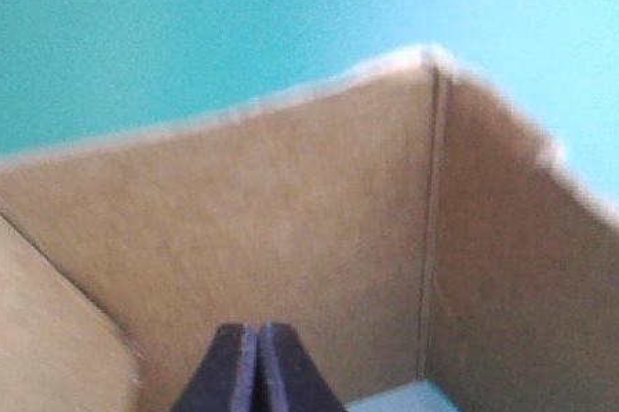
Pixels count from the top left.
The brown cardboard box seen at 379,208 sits 8cm from the gripper's fingertips.
